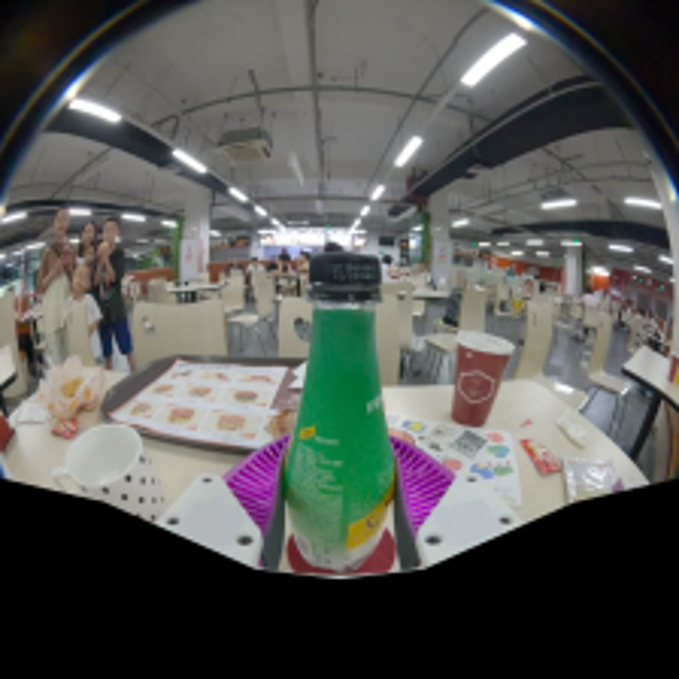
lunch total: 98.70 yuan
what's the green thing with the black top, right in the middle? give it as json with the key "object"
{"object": "bottle"}
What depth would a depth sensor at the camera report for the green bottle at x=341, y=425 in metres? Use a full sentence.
From the look of it, the green bottle at x=341, y=425 is 0.09 m from the camera.
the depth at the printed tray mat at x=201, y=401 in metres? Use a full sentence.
The camera is separated from the printed tray mat at x=201, y=401 by 0.38 m.
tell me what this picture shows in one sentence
a green bottle with a black cap stands between the gripper's purple fingers at a table in a big, busy dining hall.
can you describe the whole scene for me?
it's a wide fisheye view of a large dining hall with rows of pale chairs and tables under long ceiling lights. up close, a gripper is around a green bottle on a table that also has a tray, a dotted white cup, a dark red cup and some wrappers. a small group of people stands off to the left, and more people are sitting in the background.
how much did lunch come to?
98.70 yuan
